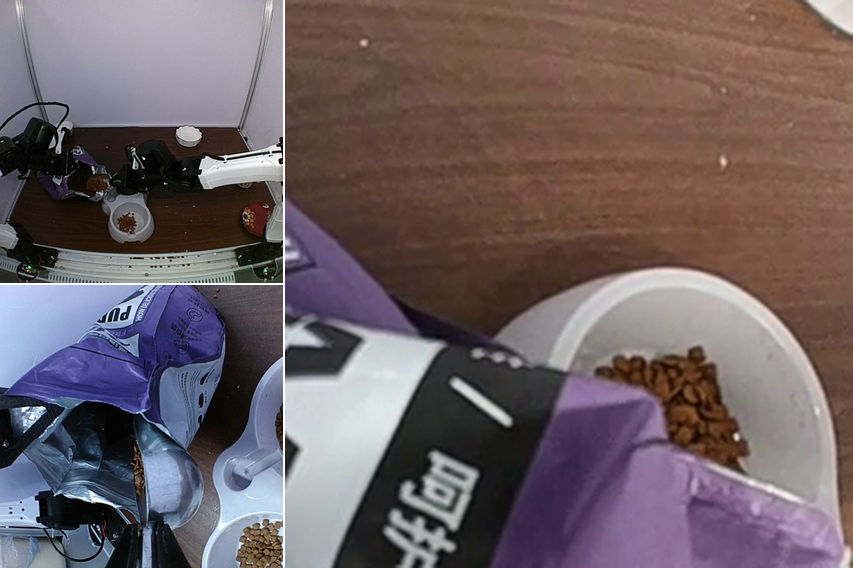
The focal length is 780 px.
| depth of the table at pixel (506, 63) (metres) | 0.394 |
| real distance the table at pixel (506, 63) to the surface at (371, 234) (metres) | 0.127 |
| lens-to-surface at (691, 57) distance (metres) | 0.455 |
